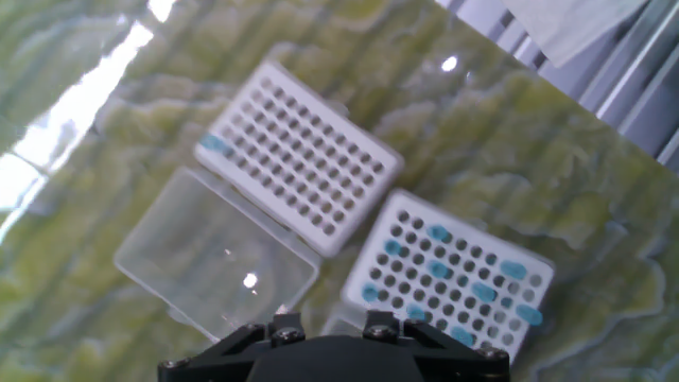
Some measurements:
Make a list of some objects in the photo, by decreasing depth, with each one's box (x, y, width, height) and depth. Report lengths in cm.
clear plastic lid: [115, 168, 205, 173], 36.7 cm
clear plastic lid: [321, 302, 45, 35], 36.3 cm
blue tube cap: [199, 134, 33, 21], 31.6 cm
blue tube cap: [428, 225, 22, 16], 31.1 cm
blue tube cap: [501, 261, 26, 19], 30.9 cm
blue tube cap: [384, 240, 17, 16], 30.9 cm
blue tube cap: [428, 260, 22, 18], 30.8 cm
blue tube cap: [362, 283, 17, 19], 30.6 cm
blue tube cap: [406, 305, 19, 15], 30.6 cm
blue tube cap: [472, 282, 25, 20], 30.5 cm
blue tube cap: [516, 305, 27, 21], 30.4 cm
blue tube cap: [451, 327, 22, 20], 30.3 cm

